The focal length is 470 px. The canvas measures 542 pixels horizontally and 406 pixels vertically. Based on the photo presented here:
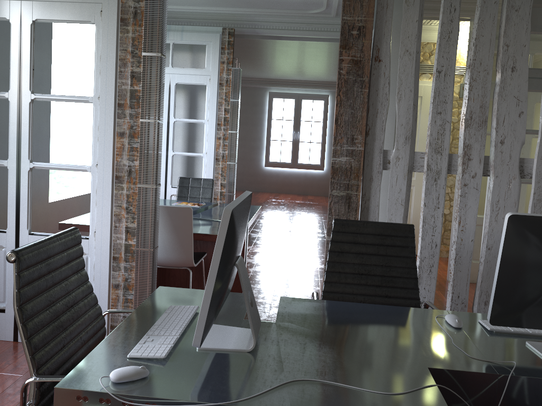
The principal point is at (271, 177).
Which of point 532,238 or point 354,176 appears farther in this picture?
point 354,176

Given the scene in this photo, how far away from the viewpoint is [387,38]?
2.66 meters

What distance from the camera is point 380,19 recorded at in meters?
2.65

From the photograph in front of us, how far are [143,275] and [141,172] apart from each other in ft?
2.10

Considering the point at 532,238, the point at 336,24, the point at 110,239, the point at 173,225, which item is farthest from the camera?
the point at 336,24

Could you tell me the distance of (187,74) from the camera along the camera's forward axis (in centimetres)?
597

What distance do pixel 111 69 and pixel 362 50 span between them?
1507mm

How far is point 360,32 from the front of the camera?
103 inches

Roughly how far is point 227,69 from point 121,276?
359 centimetres

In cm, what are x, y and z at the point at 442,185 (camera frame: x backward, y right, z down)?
(-269, 98, 5)

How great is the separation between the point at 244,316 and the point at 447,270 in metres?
4.37

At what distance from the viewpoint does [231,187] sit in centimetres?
601

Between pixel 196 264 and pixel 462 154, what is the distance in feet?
6.54

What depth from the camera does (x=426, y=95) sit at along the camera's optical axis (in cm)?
603

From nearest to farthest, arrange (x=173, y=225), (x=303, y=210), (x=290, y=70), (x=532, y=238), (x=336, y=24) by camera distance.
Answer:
1. (x=532, y=238)
2. (x=173, y=225)
3. (x=336, y=24)
4. (x=303, y=210)
5. (x=290, y=70)

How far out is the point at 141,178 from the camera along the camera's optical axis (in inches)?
115

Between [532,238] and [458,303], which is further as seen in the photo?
[458,303]

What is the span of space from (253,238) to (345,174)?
4.12 meters

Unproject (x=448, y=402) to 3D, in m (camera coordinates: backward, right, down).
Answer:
(-1.47, 0.56, 0.71)

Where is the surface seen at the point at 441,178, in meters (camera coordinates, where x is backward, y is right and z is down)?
(-2.69, 0.98, 0.01)

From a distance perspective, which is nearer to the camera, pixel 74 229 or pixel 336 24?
pixel 74 229

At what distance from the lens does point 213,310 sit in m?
1.37

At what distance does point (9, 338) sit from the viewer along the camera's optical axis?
3064 millimetres
